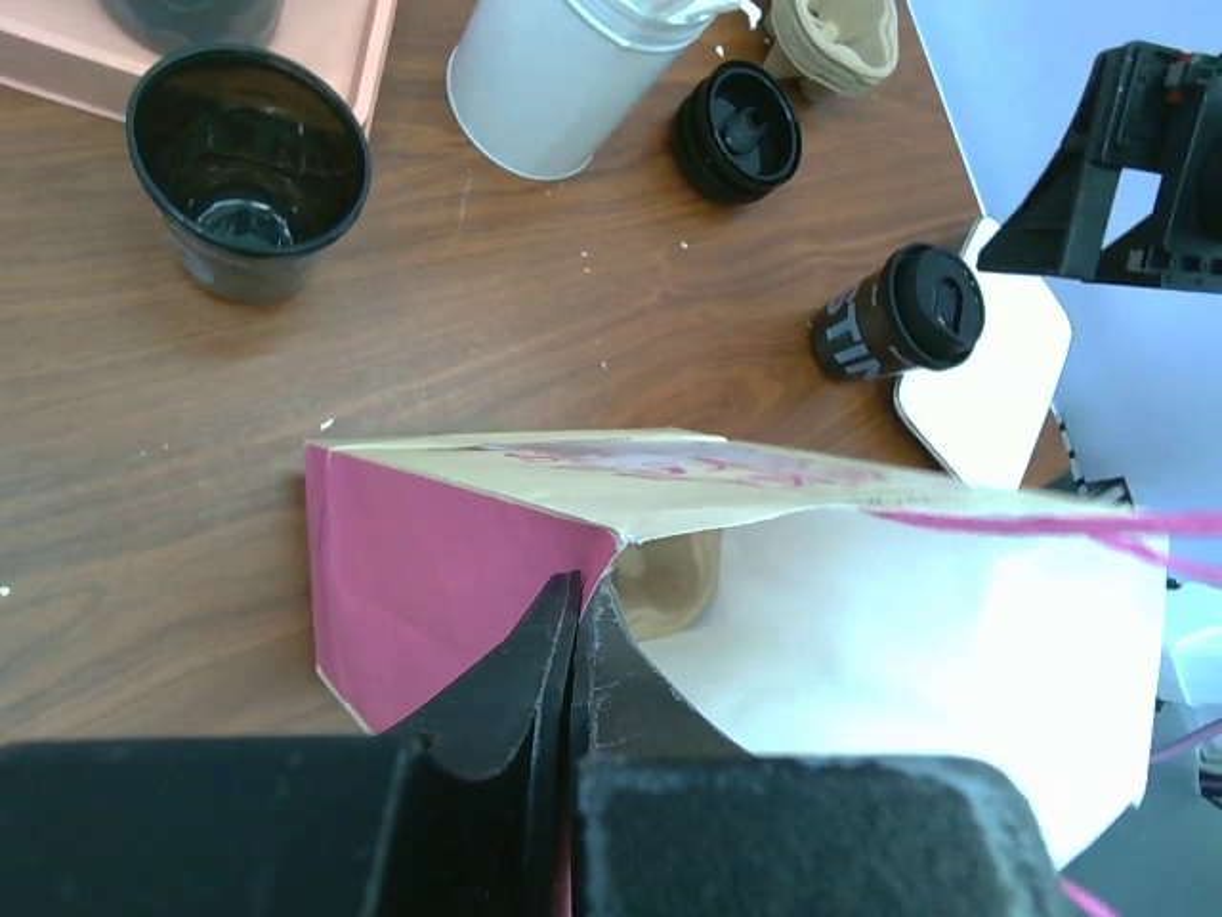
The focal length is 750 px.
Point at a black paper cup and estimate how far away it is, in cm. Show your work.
Location: (913, 314)
Opposite edges: (811, 321), (982, 300)
Apparent size = sqrt((982 - 811)^2 + (321 - 300)^2) = 172 px
Actual size ≈ 11.7 cm
Distance from the camera = focal length * actual size / apparent size = 750 * 11.7 / 172 = 51.0 cm
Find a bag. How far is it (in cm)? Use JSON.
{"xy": [961, 597], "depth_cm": 27.5}
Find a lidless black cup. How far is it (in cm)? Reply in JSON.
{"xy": [249, 151], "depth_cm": 34.0}
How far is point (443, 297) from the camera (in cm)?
43.2
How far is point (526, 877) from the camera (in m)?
0.061
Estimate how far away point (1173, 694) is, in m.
0.729
